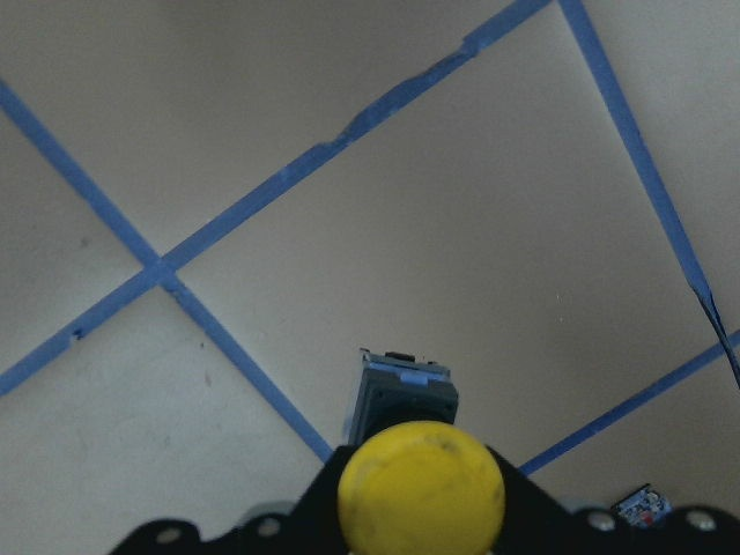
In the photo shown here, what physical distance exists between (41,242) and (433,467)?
0.778ft

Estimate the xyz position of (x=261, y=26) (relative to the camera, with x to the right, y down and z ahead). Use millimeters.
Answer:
(-50, -113, 242)

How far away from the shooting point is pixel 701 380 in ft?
1.108

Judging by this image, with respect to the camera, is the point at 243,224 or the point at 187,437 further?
the point at 187,437

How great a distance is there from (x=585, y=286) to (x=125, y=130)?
0.254 metres

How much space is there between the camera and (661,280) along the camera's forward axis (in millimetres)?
310

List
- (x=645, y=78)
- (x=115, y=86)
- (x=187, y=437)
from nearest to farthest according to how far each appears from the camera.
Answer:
(x=115, y=86) < (x=645, y=78) < (x=187, y=437)

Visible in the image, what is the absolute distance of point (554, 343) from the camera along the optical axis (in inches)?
12.47

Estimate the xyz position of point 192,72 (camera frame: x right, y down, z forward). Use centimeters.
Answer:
(-8.2, -9.4, 24.6)

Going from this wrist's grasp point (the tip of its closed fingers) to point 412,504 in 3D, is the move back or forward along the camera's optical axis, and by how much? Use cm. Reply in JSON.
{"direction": "back", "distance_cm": 4.5}

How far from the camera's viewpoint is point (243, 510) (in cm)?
33.4

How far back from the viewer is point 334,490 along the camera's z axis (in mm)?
128

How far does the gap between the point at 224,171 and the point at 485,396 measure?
196 millimetres

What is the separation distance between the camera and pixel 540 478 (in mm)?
350

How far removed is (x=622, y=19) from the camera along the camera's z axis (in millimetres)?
258

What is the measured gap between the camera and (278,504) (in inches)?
13.20

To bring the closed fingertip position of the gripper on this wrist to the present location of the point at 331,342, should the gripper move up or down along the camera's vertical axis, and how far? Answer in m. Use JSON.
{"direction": "up", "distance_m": 0.021}

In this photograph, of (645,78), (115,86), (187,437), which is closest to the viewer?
(115,86)

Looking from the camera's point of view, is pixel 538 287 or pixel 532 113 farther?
pixel 538 287

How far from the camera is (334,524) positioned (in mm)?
117

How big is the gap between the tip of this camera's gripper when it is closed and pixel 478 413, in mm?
178

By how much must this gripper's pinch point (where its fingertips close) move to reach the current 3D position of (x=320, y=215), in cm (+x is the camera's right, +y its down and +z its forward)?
(-3.8, -8.9, 11.5)

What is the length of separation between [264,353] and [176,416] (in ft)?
0.211

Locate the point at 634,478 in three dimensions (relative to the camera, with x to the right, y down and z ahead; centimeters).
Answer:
(17.5, 13.4, 35.9)

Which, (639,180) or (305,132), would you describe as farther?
(639,180)

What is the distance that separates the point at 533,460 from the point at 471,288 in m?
0.130

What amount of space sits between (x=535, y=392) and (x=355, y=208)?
16.0 cm
